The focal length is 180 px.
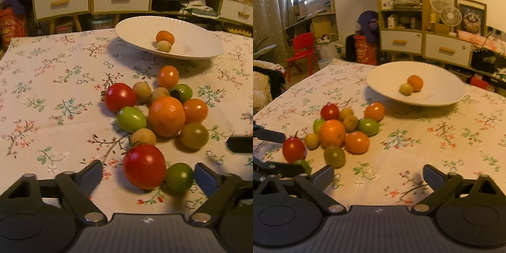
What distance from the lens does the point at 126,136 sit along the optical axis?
198 mm

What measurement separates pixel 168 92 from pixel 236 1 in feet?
4.40

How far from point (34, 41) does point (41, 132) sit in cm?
30.0

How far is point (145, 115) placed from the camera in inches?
8.66

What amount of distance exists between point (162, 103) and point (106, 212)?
118 mm

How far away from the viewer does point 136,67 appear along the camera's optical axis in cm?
27.9

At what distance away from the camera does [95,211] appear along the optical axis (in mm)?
67

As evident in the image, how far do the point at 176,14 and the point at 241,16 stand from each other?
54.6 centimetres

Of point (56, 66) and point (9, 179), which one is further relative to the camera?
point (56, 66)

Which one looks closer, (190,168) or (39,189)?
(39,189)

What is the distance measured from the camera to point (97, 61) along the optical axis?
29.4 centimetres

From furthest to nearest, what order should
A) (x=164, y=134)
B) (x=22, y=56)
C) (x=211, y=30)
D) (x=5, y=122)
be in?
(x=211, y=30) → (x=22, y=56) → (x=5, y=122) → (x=164, y=134)

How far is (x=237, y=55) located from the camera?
0.34m

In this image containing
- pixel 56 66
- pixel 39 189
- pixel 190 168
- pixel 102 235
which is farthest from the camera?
pixel 56 66

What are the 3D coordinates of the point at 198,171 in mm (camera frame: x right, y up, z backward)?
(51, -33, -121)

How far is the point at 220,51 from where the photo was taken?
0.26m

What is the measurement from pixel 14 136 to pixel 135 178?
15.6 cm

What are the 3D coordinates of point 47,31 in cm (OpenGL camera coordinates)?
(-58.0, 65.4, -107.4)

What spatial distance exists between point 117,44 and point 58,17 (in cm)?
91.8

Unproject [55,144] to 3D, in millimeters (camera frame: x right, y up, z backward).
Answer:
(-78, -20, -189)

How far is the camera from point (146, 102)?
0.23 meters

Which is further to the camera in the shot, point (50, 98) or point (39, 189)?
point (50, 98)

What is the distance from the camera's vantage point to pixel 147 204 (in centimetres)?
14.9
